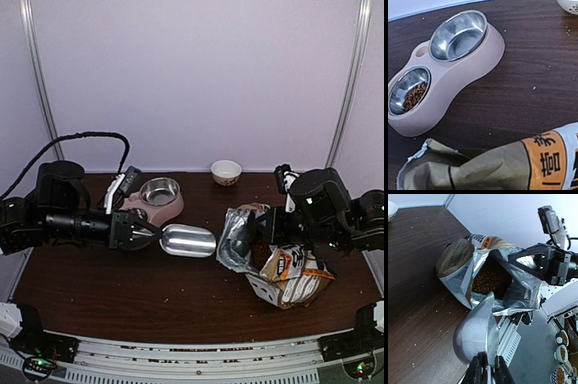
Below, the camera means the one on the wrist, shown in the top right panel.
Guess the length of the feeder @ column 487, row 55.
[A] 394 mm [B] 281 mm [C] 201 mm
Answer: B
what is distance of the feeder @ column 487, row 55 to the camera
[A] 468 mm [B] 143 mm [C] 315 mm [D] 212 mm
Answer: A
